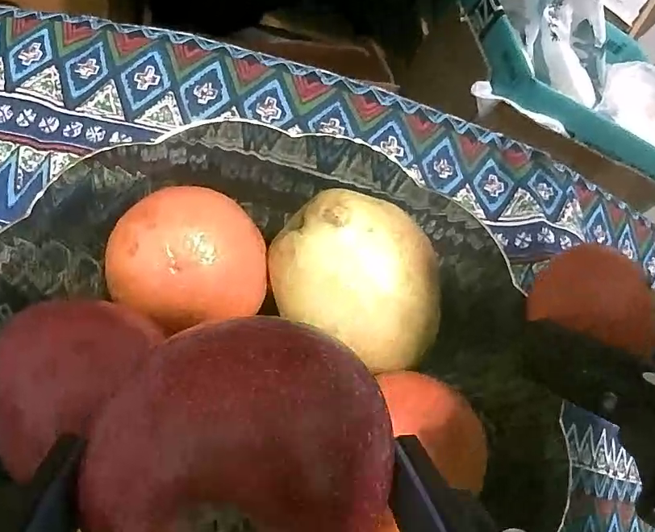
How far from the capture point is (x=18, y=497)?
69 mm

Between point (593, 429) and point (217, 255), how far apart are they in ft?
0.690

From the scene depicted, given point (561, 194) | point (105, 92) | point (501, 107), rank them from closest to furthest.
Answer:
point (105, 92)
point (561, 194)
point (501, 107)

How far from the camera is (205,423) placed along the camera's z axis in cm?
8.0

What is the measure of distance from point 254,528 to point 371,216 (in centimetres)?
12.3

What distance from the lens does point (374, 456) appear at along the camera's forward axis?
0.301 feet

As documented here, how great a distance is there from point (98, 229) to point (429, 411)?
141 millimetres

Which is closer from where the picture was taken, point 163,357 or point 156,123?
point 163,357

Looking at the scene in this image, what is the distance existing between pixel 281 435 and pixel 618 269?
0.371 feet

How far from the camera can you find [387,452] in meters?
0.097

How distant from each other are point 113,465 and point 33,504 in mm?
17

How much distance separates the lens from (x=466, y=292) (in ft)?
0.717

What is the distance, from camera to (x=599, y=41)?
47.2 centimetres

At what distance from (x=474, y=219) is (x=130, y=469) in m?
0.180

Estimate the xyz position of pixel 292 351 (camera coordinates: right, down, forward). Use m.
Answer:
(-0.007, 0.017, 0.096)

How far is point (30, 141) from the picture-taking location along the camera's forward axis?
218 mm

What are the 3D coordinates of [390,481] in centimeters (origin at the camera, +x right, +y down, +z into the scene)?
(1.5, 4.5, 9.9)

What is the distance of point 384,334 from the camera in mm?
178

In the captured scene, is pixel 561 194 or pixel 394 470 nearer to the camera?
pixel 394 470

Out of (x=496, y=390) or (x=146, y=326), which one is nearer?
(x=146, y=326)

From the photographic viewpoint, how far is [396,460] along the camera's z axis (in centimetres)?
10.3

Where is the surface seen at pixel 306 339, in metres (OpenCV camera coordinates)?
(-0.004, 0.015, 0.101)

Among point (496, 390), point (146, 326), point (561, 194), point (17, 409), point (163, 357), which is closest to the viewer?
point (163, 357)
